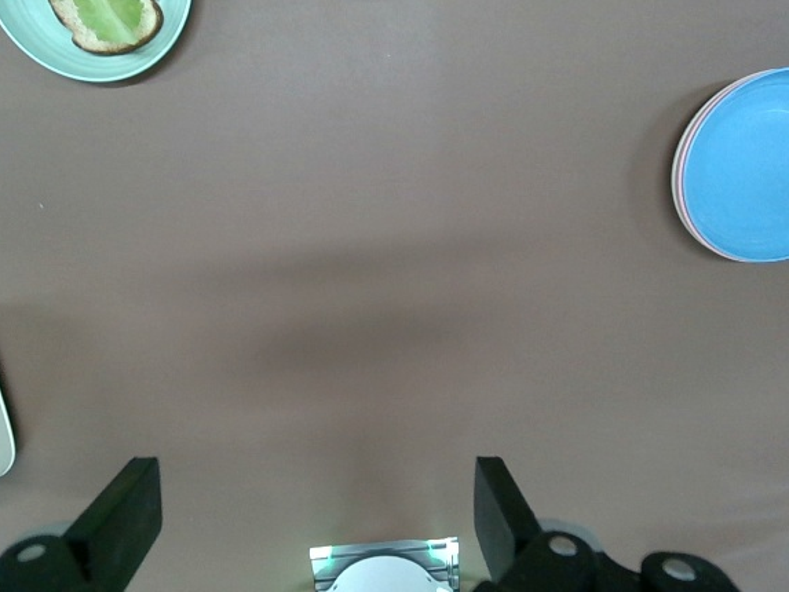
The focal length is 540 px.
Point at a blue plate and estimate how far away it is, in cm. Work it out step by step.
Pixel: (735, 172)
Edges: (733, 90), (733, 258)
Size in the image = 258 - 90 = 168 px
Physical size ~ 17.9 cm
Distance = focal length * physical size / size in the image = 540 * 17.9 / 168 = 57.5 cm
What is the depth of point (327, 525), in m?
0.684
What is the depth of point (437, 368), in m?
0.630
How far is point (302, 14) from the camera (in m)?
0.531
